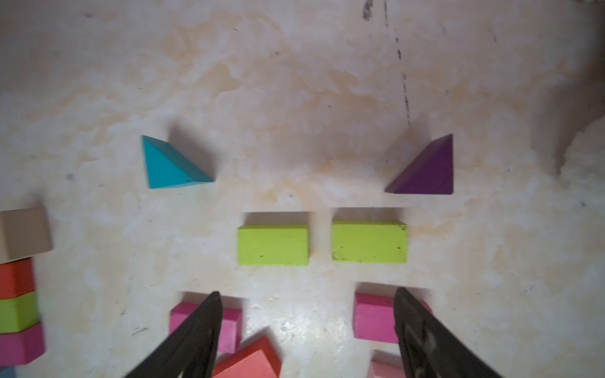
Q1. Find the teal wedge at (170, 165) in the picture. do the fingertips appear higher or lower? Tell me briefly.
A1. In the picture, the fingertips appear lower than the teal wedge at (170, 165).

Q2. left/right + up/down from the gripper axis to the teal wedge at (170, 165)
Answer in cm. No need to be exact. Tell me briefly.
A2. It's 11 cm left and 3 cm up.

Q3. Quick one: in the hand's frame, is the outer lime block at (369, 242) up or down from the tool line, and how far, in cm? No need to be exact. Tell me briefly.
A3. Move the gripper 3 cm down.

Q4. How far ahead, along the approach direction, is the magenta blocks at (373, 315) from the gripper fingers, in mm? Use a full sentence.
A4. In the gripper's forward direction, the gap from the tips to the magenta blocks at (373, 315) measures 47 mm.

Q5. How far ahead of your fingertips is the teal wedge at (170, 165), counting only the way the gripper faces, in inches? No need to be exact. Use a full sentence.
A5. Measured along the approach axis, the fingertips are short of the teal wedge at (170, 165) by 4 in.

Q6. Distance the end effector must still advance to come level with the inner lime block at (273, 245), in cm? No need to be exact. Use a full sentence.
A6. In the pointing direction, the distance still to close between the jaws and the inner lime block at (273, 245) is 7 cm.

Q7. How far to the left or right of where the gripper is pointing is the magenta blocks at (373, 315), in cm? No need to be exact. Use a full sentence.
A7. For the fingers to line up with the magenta blocks at (373, 315), the hand should shift 6 cm right.

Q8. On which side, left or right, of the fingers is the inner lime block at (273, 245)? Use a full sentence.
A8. Relative to my fingers, the inner lime block at (273, 245) is on my left.

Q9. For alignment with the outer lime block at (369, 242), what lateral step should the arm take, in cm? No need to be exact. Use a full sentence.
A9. For the fingers to line up with the outer lime block at (369, 242), the hand should shift 5 cm right.

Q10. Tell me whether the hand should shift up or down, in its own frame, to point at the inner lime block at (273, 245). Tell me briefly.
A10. You'd move down.

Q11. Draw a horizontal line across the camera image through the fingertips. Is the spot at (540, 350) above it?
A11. No.

